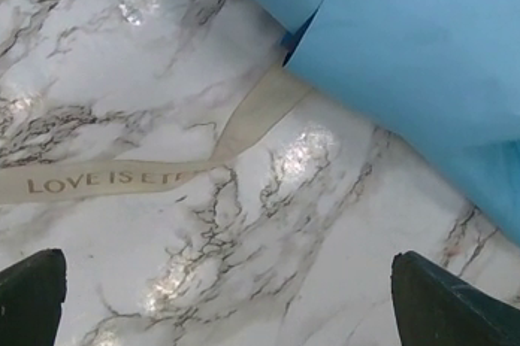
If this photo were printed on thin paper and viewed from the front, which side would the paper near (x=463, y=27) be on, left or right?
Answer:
Right.
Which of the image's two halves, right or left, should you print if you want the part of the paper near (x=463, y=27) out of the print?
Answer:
Left.
